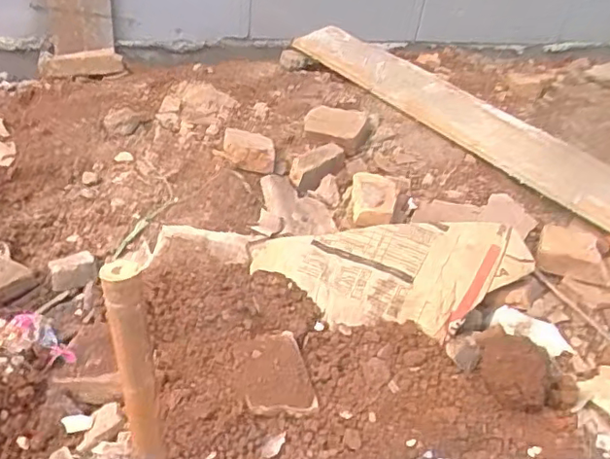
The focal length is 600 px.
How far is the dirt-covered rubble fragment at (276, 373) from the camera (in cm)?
98.8
